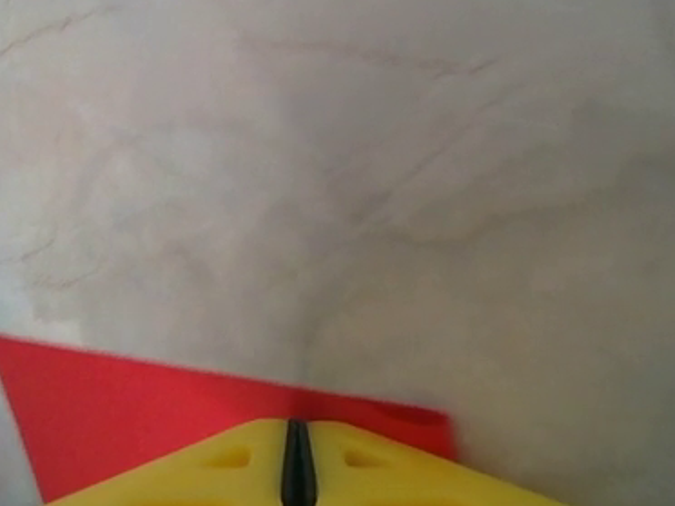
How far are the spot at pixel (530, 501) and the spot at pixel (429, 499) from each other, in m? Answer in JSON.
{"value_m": 0.009}
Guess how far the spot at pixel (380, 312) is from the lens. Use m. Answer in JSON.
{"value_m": 0.082}
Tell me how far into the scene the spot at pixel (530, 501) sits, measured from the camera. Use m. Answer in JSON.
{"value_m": 0.071}
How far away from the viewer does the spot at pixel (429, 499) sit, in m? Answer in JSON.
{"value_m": 0.072}
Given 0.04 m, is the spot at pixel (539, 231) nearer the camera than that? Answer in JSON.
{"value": false}
